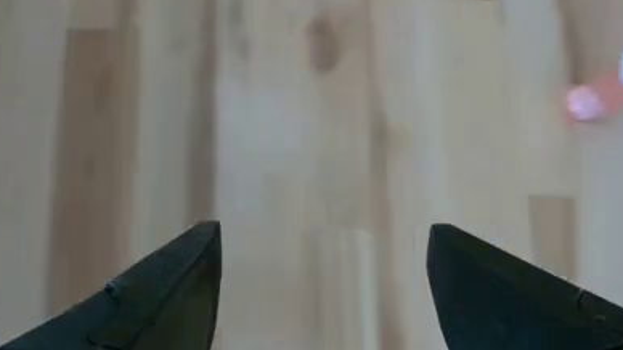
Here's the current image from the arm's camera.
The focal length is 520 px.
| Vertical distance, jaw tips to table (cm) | 18 |
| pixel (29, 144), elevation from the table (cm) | 0 |
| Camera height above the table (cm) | 29 |
